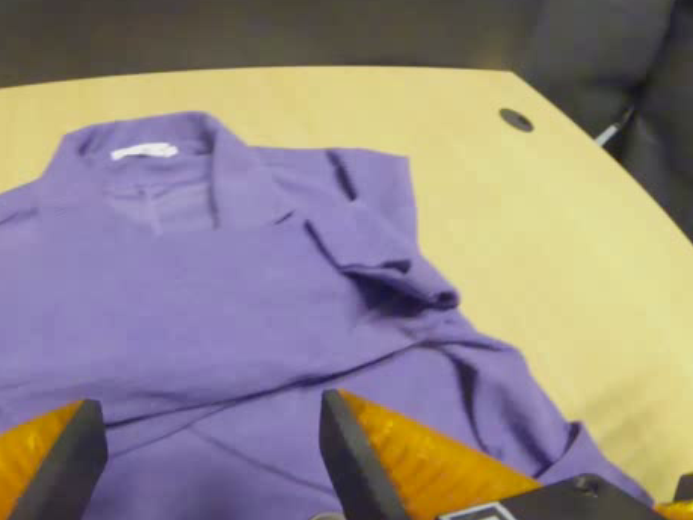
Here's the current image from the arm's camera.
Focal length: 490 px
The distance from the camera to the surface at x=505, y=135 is 57cm.
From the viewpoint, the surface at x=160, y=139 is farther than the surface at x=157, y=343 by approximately 15cm.
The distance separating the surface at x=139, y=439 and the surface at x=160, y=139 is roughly 29cm.
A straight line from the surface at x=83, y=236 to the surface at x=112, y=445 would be 16cm long.
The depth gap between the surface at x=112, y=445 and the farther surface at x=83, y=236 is 7cm.
